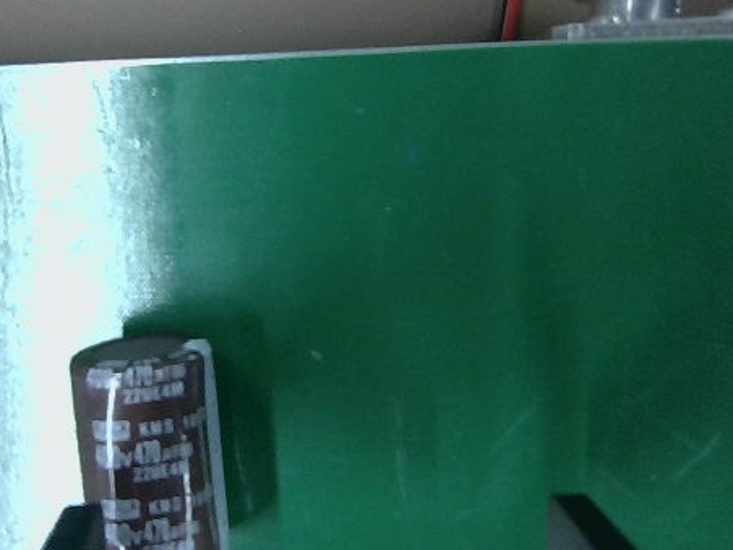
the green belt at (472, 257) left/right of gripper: Right
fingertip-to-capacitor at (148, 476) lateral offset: 3.6 centimetres left
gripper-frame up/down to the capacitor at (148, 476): 1.1 centimetres up
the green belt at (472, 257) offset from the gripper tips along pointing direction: 0.5 centimetres
